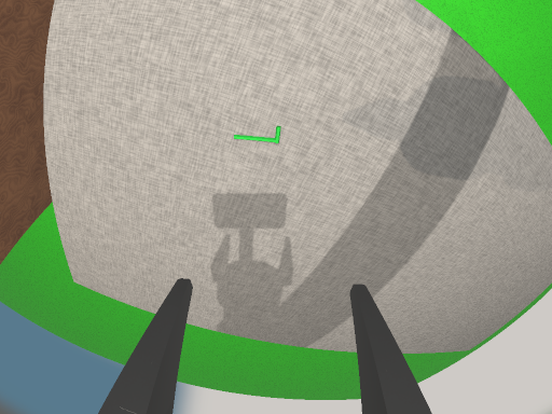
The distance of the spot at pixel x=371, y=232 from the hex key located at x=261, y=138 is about 19.9 cm.
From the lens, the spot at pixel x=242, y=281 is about 41.1 cm away.
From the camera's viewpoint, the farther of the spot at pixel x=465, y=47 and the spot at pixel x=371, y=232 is the spot at pixel x=371, y=232.
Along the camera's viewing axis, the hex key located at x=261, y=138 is 26.4 cm out.
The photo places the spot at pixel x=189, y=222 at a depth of 33.8 cm.
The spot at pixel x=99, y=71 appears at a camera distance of 21.4 cm.
